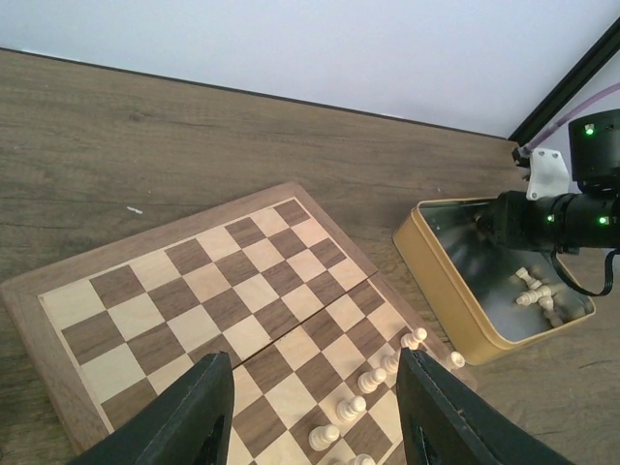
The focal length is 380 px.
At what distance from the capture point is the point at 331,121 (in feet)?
1.955

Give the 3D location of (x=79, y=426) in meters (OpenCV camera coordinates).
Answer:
(-0.143, 0.117, 0.230)

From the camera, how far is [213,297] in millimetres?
315

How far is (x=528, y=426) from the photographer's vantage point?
0.373m

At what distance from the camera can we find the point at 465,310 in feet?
1.267

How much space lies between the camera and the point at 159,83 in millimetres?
507

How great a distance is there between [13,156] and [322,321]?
13.11 inches

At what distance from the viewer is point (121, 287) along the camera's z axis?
11.55 inches

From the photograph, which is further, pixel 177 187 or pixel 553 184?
pixel 553 184

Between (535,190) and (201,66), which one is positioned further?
(201,66)

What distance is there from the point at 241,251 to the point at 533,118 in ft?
2.437

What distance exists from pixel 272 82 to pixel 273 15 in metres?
0.102

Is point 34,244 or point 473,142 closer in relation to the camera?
point 34,244

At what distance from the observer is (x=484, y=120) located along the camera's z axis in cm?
78.5

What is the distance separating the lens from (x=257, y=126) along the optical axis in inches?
20.54

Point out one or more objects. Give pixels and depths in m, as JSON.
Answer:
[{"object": "board", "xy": [194, 291], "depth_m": 0.313}, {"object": "table", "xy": [146, 126], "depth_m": 0.448}]

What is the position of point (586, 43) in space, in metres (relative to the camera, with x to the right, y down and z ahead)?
(0.500, -0.353, 0.689)

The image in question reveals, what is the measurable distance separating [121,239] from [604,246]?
0.437 meters
